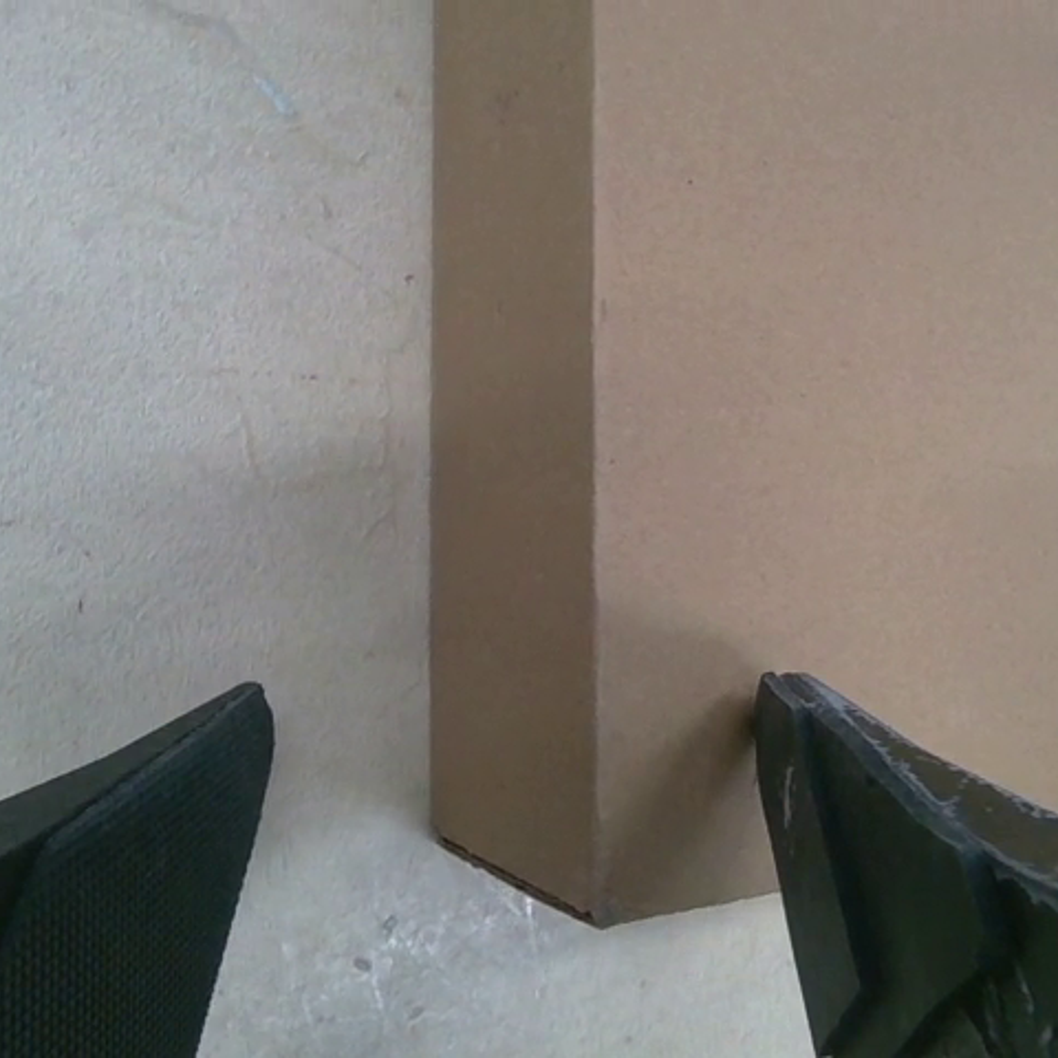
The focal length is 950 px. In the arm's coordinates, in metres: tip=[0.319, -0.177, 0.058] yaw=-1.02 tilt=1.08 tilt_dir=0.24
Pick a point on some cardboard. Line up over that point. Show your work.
Cardboard: at (818, 358)
Spot straight below the gripper: (515, 692)
Offset right in the image ~ 0.049 m
Offset up in the image ~ 0.058 m
Image right, in the arm's axes = (cos(yaw), sin(yaw)) = (cos(-1.02), sin(-1.02)) = (0.523, -0.852)
Image up, in the arm's axes = (-sin(yaw), cos(yaw)) = (0.852, 0.523)
Move = offset right * image right + offset up * image up = 0.049 * (0.523, -0.852) + 0.058 * (0.852, 0.523) = (0.075, -0.011) m
Target = tip + move = (0.319, -0.177) + (0.075, -0.011) = (0.394, -0.188) m
Distance to move = sqrt(0.075**2 + (-0.011)**2) = 0.076 m
Already lined up (within 0.02 m)? 0.076 >= 0.02, so no
